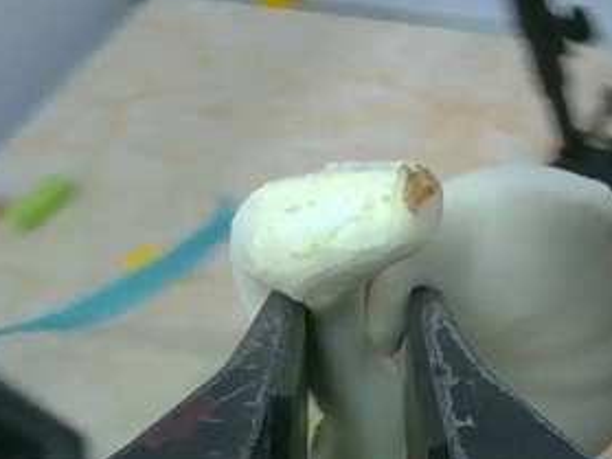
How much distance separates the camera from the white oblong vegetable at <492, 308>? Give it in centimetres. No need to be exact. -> 16
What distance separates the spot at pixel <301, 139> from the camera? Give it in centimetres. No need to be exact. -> 74
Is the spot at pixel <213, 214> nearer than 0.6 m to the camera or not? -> No
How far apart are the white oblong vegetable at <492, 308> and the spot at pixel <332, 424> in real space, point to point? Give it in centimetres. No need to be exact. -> 3
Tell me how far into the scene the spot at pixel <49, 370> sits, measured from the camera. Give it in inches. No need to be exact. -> 27
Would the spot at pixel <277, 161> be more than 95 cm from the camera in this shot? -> No
